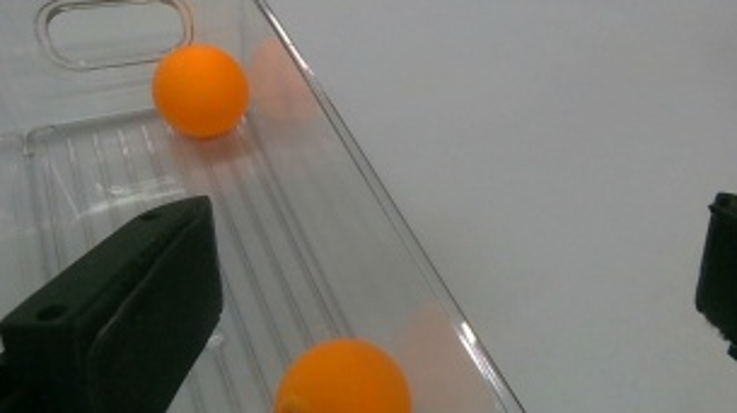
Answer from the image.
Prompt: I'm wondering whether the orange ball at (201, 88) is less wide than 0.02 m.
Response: No

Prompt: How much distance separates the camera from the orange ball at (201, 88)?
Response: 0.217 m

